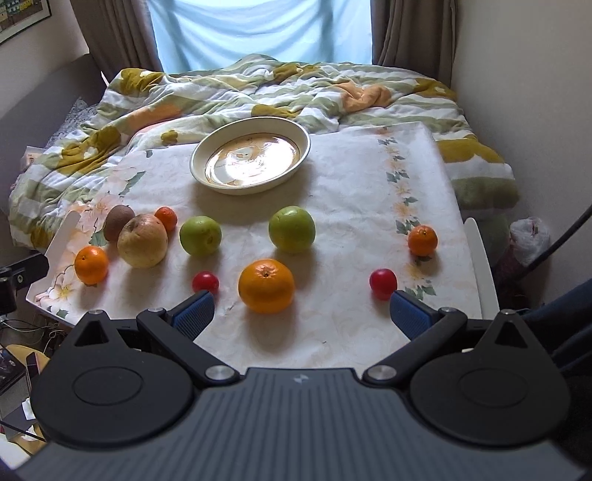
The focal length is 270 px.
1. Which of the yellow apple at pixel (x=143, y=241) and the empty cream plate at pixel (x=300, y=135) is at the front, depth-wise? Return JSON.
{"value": "yellow apple"}
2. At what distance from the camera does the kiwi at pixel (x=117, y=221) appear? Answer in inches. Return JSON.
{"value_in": 13.5}
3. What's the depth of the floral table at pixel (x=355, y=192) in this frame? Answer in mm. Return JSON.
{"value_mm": 383}
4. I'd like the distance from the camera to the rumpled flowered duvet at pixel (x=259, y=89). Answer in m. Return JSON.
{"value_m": 1.077}
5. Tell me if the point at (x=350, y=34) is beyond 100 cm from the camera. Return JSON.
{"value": true}
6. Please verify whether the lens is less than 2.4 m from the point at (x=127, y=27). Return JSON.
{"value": true}
